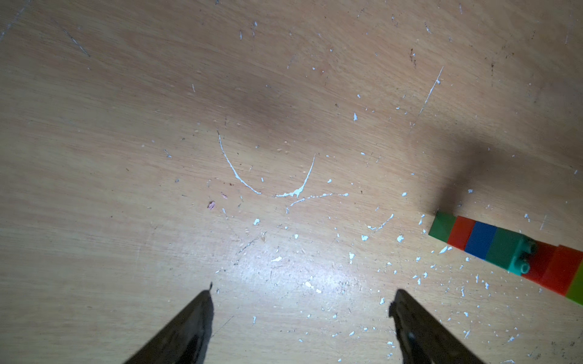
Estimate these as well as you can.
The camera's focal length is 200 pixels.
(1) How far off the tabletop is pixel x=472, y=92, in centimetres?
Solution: about 0.0 centimetres
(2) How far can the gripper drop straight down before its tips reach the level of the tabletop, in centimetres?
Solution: about 12.6 centimetres
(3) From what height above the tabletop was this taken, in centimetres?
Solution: about 21.2 centimetres
